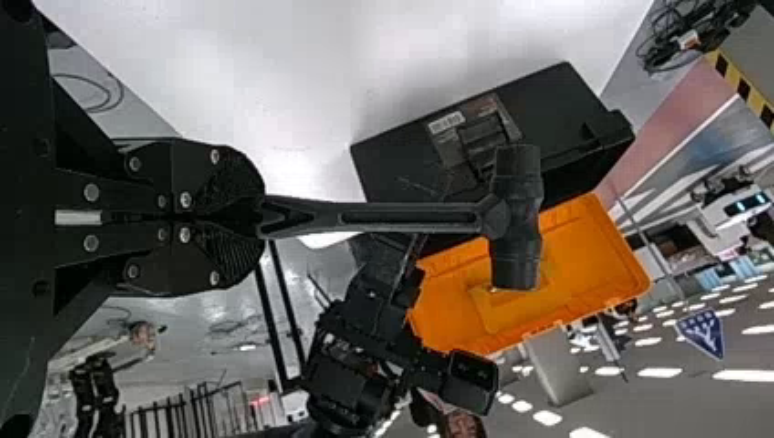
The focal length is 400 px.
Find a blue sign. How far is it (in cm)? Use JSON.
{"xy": [700, 327], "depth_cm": 435.5}
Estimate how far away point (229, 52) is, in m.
0.358
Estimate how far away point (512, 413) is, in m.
7.485
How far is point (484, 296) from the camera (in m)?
0.647
